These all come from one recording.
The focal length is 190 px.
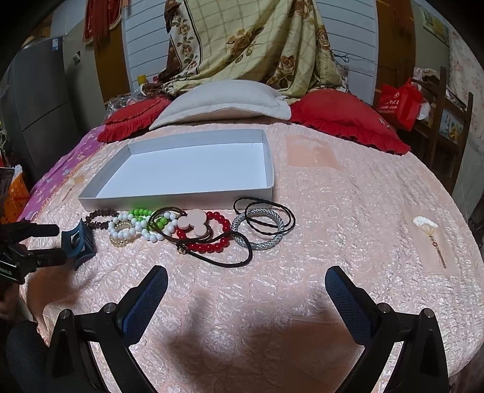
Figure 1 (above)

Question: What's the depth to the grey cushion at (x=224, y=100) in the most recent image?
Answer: I'd estimate 44 cm.

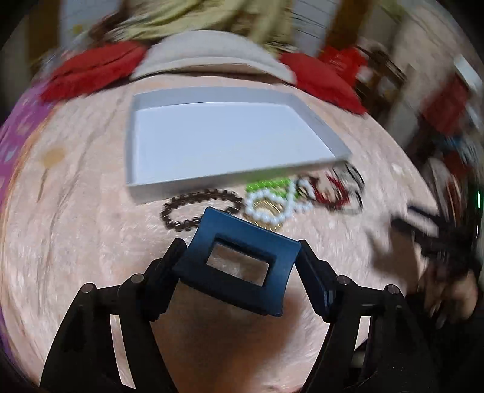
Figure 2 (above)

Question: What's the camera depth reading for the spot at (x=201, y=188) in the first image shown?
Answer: I'd say 27 cm.

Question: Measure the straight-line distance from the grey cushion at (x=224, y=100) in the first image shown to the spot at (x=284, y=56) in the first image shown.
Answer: Estimated: 63 cm.

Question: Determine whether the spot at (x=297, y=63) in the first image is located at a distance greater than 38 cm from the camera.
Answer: yep

